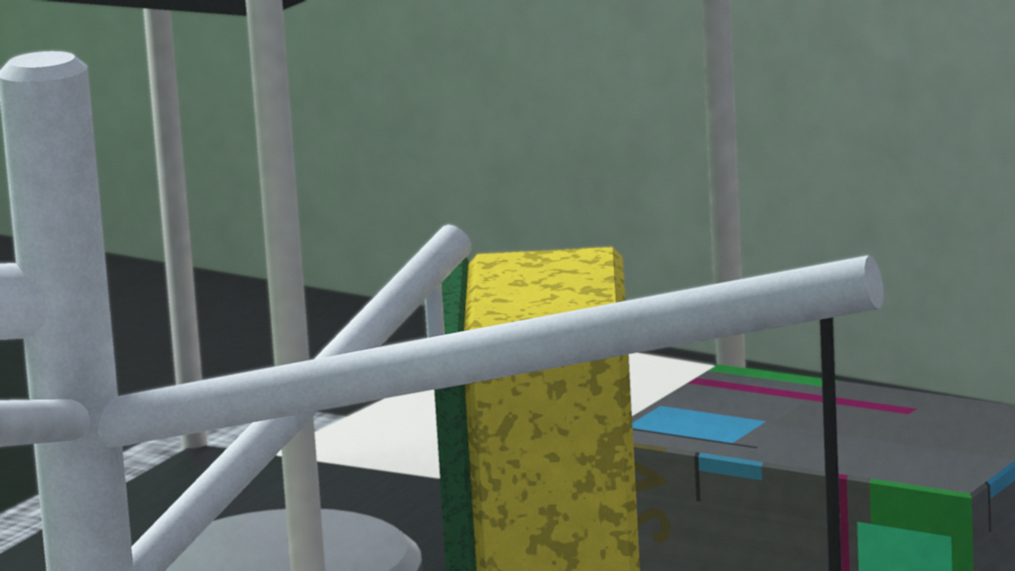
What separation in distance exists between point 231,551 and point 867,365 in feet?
9.404

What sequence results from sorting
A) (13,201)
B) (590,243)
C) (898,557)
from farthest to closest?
(590,243)
(898,557)
(13,201)

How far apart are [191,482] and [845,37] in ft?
8.627

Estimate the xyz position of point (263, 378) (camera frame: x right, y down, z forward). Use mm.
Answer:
(-41, 16, 645)

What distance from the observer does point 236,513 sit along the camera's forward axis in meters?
1.289

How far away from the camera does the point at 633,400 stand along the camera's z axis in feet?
4.664

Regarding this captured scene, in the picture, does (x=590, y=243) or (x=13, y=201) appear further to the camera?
(x=590, y=243)

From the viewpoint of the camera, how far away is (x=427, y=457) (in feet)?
4.506

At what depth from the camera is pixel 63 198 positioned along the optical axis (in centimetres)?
64.4

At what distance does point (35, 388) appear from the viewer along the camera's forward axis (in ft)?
2.154

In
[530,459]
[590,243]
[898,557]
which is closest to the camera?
[530,459]

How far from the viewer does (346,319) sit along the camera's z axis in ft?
14.098

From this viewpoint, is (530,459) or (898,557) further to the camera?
(898,557)

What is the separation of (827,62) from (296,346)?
2.946 metres

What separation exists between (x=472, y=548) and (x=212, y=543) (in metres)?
0.422

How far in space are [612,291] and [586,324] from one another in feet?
0.474

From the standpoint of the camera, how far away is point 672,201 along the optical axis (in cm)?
408.0

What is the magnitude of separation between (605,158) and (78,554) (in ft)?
11.367

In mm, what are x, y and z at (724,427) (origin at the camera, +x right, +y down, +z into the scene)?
(52, 34, 912)

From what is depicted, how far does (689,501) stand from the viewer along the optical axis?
0.901 meters

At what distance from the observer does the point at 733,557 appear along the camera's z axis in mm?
898

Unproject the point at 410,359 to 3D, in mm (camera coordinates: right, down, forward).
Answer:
(-16, 12, 634)

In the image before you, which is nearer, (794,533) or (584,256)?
(584,256)
